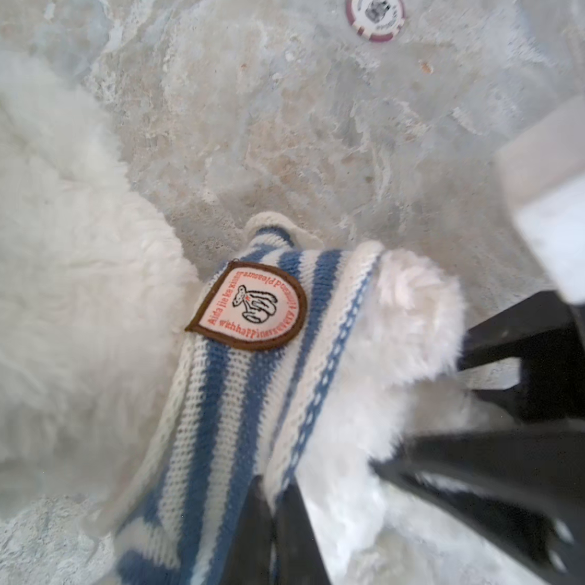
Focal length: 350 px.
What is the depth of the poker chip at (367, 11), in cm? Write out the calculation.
Physical span ≈ 4.2 cm
Opposite edges: (346, 14), (405, 8)
Span in pixels = √((405 − 346)² + (14 − 8)²) = 59 px
Depth = focal length × physical span ÷ span in pixels = 350 × 4.2 ÷ 59 = 24.9 cm
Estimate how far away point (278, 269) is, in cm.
12.4
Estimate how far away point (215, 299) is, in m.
0.12
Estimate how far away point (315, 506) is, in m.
0.12
